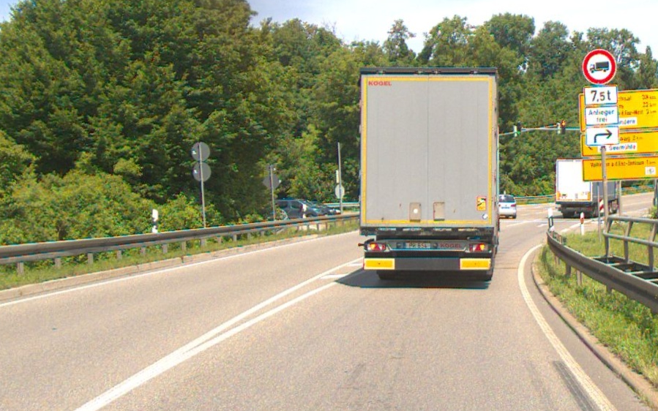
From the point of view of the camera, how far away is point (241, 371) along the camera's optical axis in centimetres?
1099

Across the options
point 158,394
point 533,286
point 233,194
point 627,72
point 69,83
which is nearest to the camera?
point 158,394

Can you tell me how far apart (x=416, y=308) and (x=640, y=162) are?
23.1 meters

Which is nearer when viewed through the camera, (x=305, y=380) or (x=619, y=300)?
(x=305, y=380)

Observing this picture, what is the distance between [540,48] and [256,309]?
7064 mm

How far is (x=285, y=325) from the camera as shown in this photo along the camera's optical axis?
1525 centimetres

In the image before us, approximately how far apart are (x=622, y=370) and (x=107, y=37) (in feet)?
107

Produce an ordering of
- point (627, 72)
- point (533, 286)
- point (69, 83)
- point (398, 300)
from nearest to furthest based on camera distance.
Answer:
point (398, 300), point (627, 72), point (533, 286), point (69, 83)

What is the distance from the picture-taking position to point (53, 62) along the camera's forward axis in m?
41.4

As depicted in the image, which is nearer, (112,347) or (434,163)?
(112,347)

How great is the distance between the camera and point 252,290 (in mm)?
21193

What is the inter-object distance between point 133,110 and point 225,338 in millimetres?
27391

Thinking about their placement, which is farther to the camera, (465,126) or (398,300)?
(465,126)

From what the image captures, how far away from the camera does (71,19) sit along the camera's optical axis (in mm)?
42056

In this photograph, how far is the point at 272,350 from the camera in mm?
12785

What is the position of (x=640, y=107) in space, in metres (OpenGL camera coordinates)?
(10.34, 3.12, -38.58)

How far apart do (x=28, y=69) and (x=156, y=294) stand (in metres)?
22.0

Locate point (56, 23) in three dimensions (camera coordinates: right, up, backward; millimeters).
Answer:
(-9416, 6059, -42335)

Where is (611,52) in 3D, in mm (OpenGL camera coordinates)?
(4925, 2555, -20291)

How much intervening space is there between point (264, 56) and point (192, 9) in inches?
251

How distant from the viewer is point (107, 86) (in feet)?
132

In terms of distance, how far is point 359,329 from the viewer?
14.8m

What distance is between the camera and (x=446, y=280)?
24.0m
